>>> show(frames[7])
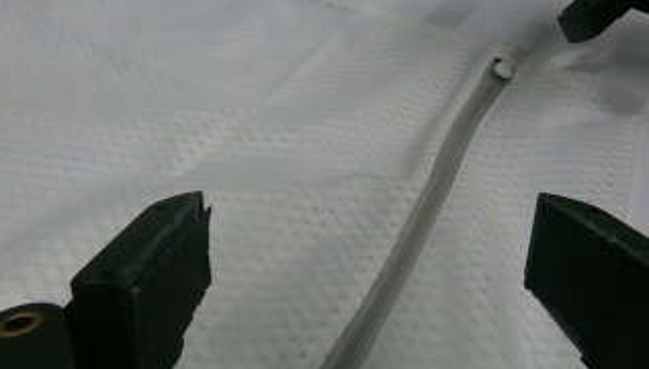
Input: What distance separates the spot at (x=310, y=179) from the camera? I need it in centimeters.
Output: 21.3
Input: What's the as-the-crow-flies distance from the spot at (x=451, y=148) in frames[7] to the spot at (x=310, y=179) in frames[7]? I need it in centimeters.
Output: 7.9
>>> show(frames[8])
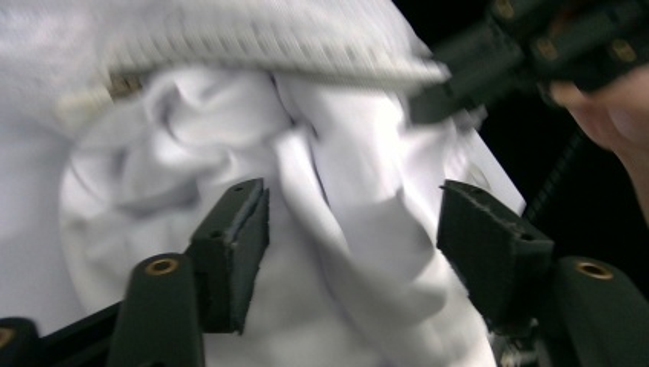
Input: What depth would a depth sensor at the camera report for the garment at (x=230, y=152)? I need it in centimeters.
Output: 10.3
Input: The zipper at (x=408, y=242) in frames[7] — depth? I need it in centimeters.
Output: 19.6
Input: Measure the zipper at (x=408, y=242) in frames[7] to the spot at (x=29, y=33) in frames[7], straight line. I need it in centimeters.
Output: 26.1
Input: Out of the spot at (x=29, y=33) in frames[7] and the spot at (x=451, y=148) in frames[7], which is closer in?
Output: spot at (x=451, y=148) in frames[7]
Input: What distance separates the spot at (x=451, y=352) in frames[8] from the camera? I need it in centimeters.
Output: 10.0
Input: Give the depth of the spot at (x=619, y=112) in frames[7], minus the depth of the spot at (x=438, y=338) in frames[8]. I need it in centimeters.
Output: 16.7
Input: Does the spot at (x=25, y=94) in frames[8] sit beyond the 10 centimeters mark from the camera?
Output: Yes
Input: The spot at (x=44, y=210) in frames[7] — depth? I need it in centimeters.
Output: 19.3
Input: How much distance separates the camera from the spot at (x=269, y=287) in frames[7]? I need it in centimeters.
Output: 17.6
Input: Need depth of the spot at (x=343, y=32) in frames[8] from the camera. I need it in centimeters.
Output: 11.6
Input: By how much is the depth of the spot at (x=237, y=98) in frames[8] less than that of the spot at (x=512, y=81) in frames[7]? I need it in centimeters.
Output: 15.5
